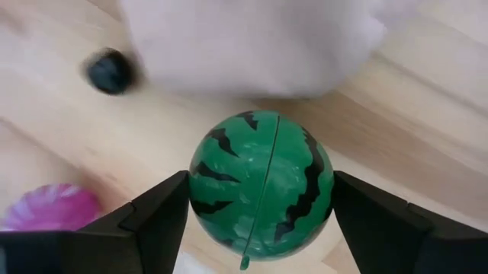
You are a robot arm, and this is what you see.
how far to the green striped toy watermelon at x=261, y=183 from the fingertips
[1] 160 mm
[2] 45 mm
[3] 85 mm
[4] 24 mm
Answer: [4] 24 mm
